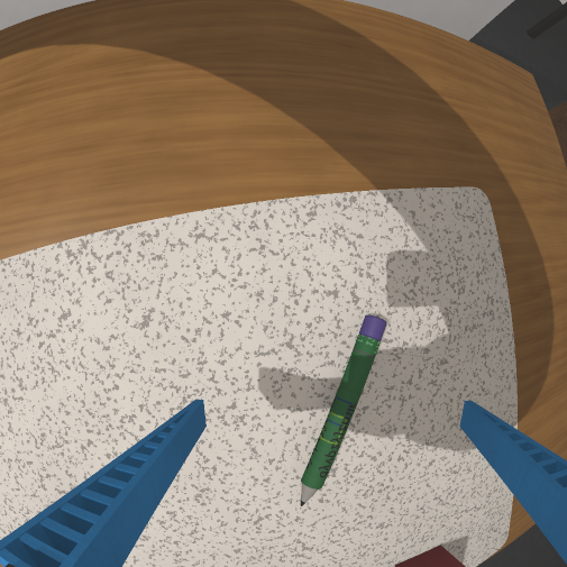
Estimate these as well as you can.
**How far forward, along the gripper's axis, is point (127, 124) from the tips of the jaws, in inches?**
2.3 in

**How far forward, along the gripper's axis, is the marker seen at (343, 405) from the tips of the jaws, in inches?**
2.3 in

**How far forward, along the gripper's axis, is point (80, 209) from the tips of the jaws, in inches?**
1.7 in

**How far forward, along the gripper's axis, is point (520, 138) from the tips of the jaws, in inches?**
6.9 in

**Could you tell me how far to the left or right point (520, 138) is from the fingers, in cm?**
21.9 cm to the right

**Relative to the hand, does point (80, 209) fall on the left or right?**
Left

